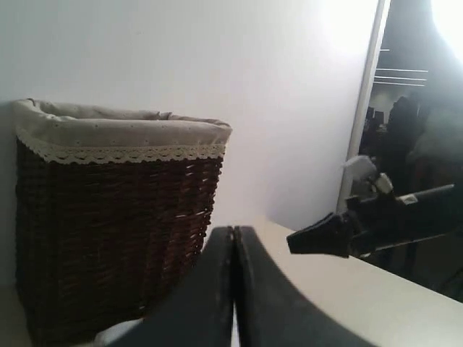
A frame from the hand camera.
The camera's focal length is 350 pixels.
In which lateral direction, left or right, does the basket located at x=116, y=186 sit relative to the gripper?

Left.

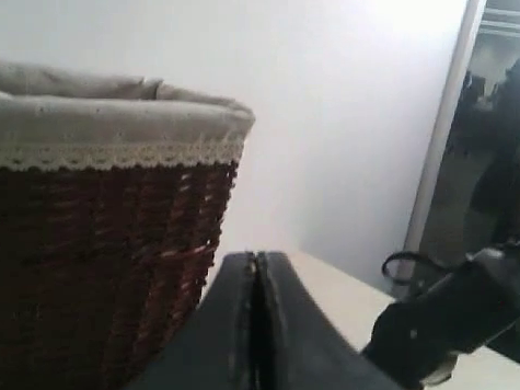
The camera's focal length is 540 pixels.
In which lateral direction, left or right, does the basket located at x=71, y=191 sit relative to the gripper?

Left.

